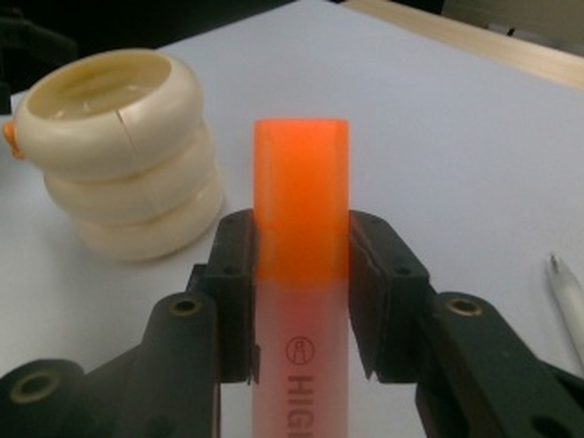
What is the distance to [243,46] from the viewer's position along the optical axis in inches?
18.52

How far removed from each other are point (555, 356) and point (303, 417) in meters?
0.158

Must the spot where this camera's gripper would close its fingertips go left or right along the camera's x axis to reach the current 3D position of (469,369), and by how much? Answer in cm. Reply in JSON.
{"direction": "right", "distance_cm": 2.2}

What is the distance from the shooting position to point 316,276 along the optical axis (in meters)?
0.079

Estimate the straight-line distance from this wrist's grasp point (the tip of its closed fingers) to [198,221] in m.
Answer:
0.139

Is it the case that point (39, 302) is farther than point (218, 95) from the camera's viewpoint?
No

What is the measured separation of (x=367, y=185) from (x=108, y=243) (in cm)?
17.1

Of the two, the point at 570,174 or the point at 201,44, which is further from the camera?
the point at 201,44

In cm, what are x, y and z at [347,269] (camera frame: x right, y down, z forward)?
(1.1, 1.1, 8.4)

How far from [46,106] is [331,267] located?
214mm

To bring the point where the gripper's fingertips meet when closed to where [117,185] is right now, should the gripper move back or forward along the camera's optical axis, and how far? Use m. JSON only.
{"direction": "forward", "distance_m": 0.084}

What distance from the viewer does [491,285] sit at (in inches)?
8.45

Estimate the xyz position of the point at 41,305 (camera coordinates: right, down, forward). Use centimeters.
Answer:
(-15.0, 5.2, 22.6)

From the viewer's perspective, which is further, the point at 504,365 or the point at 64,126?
the point at 64,126

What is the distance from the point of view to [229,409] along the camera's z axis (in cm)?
17.8

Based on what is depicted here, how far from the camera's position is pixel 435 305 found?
2.69 inches

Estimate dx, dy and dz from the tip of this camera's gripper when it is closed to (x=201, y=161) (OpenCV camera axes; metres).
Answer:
(-0.053, -0.040, 0.115)

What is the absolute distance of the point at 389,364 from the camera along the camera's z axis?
0.239 ft

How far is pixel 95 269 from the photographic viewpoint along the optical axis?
24.3cm

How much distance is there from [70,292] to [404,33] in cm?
41.6

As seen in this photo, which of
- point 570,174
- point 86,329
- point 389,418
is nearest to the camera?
point 389,418

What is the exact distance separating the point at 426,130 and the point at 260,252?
0.885 ft

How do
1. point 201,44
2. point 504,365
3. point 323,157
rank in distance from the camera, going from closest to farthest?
point 504,365 → point 323,157 → point 201,44

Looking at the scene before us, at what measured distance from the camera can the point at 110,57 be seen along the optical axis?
0.229 m

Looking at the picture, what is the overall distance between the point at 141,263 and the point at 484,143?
25.5cm

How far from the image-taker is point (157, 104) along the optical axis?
0.617ft

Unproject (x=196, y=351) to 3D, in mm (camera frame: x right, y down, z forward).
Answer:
(-14, 19, 57)
